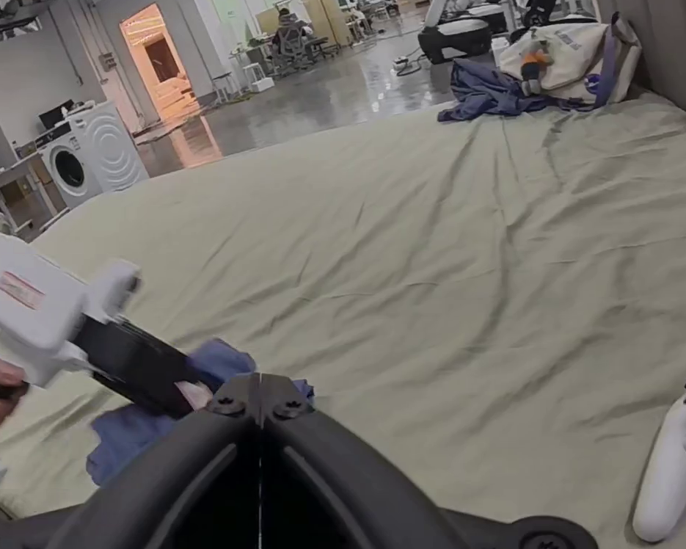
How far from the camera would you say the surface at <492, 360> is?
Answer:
37 cm, roughly.
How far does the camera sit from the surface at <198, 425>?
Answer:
The surface at <198, 425> sits about 9 cm away.
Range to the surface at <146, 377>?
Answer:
It's about 27 cm away.
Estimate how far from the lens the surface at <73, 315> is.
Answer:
I'd say 25 cm.
